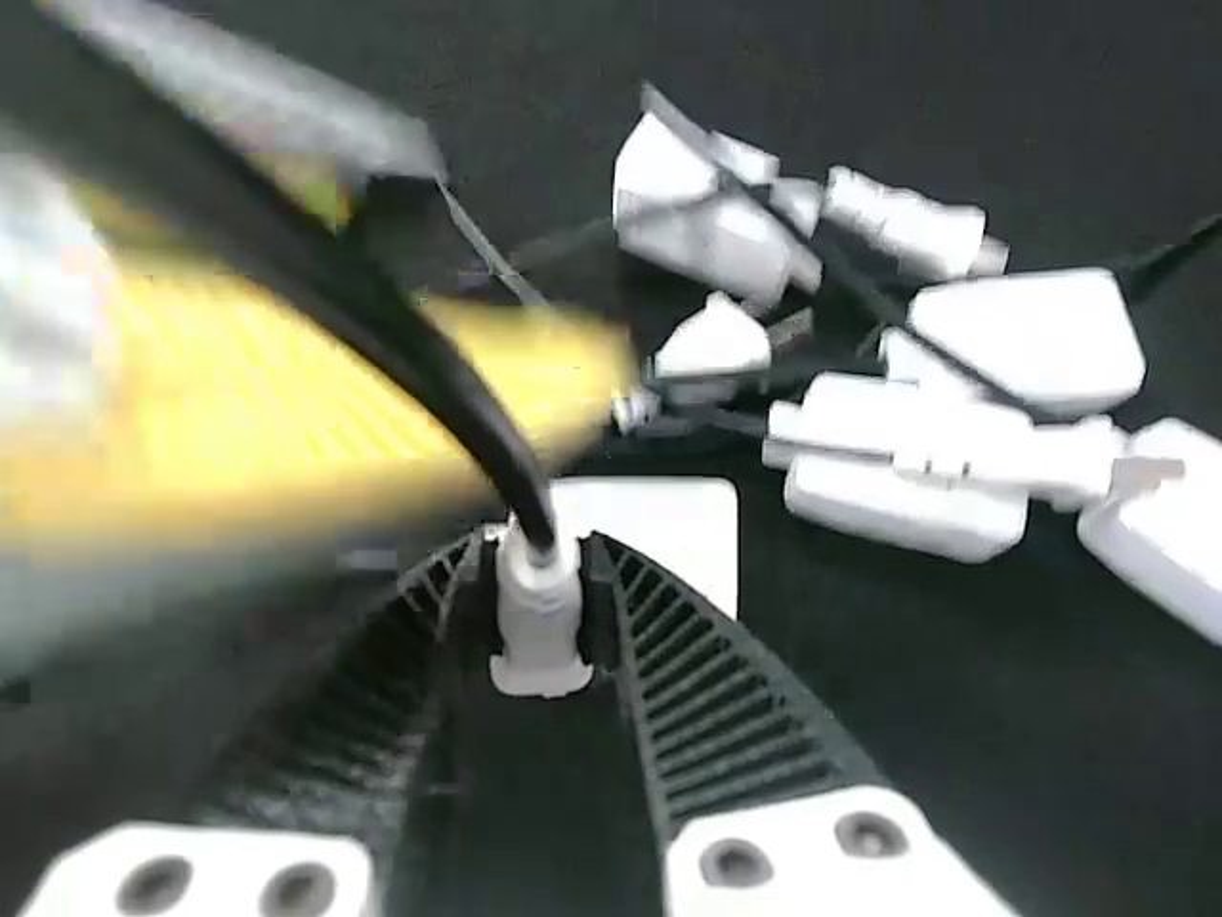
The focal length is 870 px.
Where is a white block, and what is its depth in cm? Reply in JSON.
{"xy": [659, 526], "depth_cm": 19.3}
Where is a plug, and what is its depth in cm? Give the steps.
Pixel: (535, 612)
Edges: (496, 605), (582, 610)
Apparent span = sqrt((582 - 496)^2 + (610 - 605)^2) = 86 px
Real span ≈ 1.2 cm
Distance from the camera = focal length * real span / apparent span = 870 * 1.2 / 86 = 12.1 cm
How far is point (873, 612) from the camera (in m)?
0.19
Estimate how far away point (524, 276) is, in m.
0.23
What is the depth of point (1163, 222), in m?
0.23
